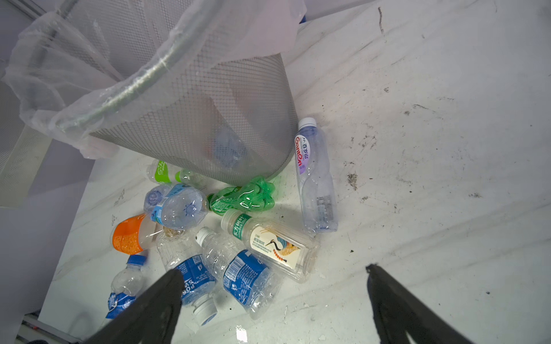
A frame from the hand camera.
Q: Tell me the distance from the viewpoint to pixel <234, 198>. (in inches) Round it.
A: 12
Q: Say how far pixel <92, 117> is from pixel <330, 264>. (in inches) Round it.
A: 13
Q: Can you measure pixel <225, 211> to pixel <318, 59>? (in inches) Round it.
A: 14
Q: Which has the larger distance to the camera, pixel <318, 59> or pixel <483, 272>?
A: pixel <318, 59>
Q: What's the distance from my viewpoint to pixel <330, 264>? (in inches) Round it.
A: 12
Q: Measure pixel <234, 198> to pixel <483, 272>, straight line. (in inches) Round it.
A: 13
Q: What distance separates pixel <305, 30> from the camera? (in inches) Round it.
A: 18
